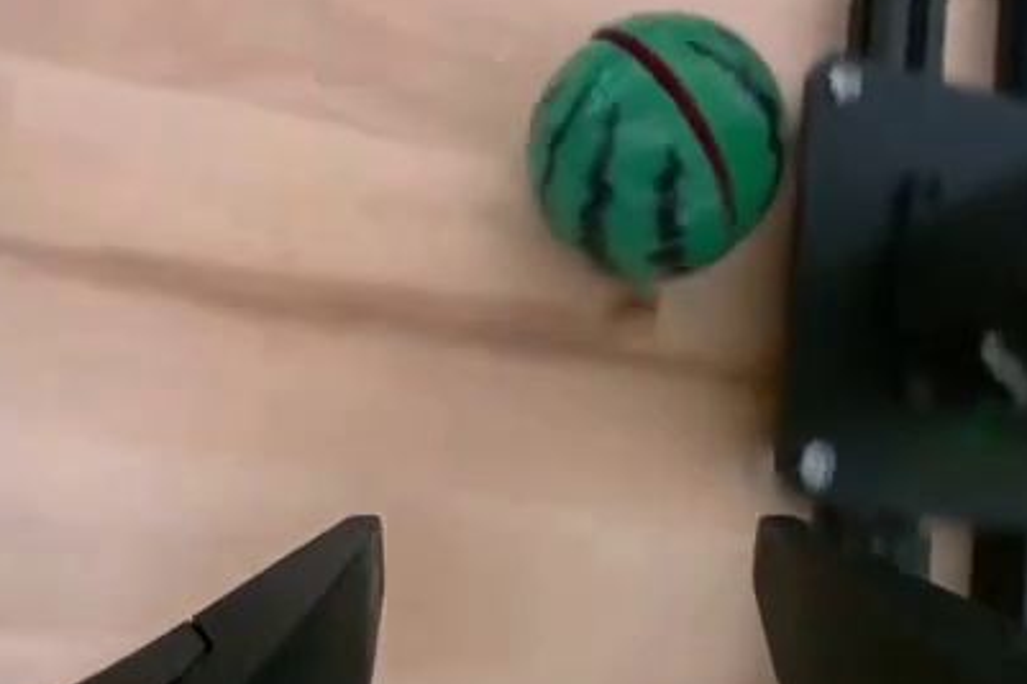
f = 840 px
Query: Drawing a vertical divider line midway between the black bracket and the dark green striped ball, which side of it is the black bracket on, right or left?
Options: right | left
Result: right
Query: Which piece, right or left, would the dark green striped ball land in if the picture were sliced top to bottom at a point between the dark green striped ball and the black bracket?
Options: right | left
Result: left
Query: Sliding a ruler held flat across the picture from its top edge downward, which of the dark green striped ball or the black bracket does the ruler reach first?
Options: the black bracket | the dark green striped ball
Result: the dark green striped ball
